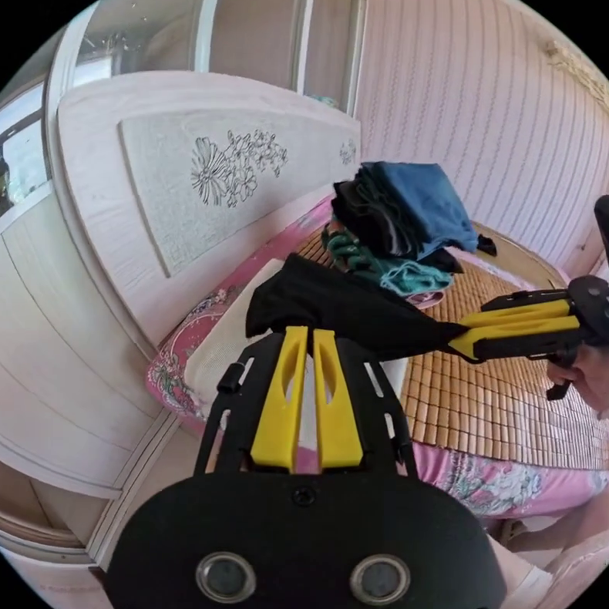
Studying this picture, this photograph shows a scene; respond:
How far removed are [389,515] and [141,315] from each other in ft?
2.033

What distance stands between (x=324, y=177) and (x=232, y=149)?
2.497ft

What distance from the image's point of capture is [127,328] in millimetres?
507

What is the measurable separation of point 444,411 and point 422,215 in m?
0.434

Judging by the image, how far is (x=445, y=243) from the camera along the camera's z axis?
0.452m

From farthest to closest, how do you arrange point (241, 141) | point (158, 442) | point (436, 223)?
point (158, 442) > point (241, 141) > point (436, 223)

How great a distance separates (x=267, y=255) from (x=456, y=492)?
871 millimetres

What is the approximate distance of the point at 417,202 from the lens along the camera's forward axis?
17.63 inches

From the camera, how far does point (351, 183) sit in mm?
535

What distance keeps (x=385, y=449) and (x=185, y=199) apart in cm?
62.1

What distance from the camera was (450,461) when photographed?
0.961 feet

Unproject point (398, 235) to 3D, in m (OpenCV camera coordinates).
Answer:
(0.206, -0.155, 0.441)

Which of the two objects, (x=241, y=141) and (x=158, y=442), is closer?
(x=241, y=141)

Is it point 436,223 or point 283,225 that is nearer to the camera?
point 436,223

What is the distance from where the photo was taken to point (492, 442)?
0.991ft

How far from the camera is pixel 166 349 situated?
51.7 centimetres

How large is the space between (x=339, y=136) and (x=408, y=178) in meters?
1.062

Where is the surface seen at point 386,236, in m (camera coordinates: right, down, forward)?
(0.176, -0.151, 0.441)

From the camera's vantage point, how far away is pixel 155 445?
0.733 m

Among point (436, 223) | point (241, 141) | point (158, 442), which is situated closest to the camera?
point (436, 223)

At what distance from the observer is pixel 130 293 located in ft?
1.403

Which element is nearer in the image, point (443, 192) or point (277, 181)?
point (443, 192)

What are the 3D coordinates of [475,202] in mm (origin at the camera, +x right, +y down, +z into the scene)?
(1581, -1009, 1539)
